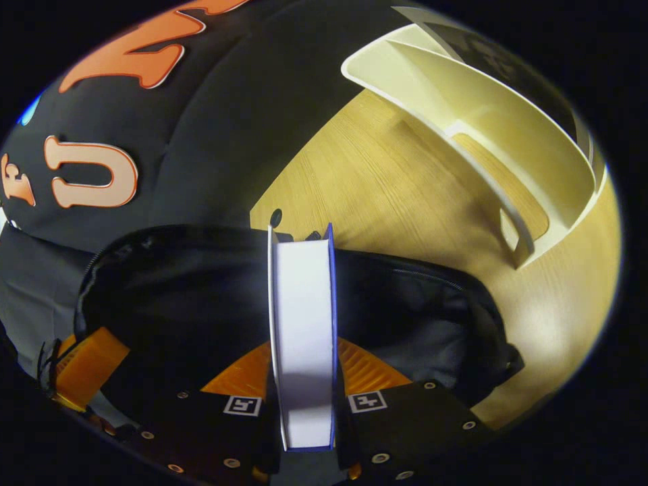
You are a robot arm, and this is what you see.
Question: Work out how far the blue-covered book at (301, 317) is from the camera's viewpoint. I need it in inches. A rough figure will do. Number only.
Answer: 4

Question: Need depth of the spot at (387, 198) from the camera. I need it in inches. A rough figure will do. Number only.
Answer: 13

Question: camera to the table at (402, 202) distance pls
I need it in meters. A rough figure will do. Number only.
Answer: 0.30

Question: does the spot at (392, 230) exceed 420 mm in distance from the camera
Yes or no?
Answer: no

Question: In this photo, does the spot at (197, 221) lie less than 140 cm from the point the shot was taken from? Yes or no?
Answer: yes

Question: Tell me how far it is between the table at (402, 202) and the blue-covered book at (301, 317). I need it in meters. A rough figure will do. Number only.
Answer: 0.25

